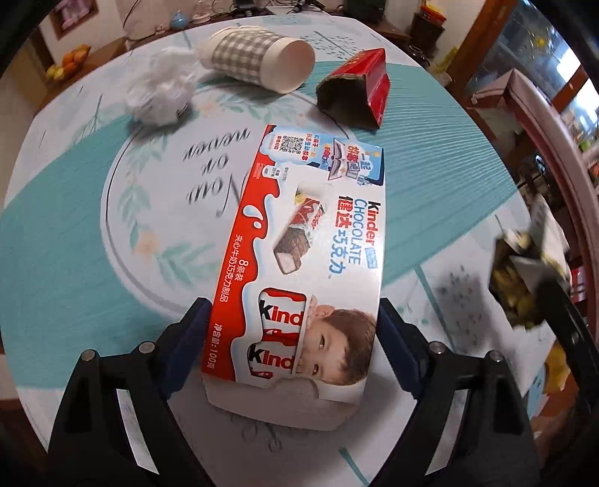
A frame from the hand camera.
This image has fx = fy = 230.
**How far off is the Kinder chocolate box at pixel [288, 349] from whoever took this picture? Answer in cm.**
9.9

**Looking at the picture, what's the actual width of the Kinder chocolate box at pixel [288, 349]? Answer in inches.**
3.2

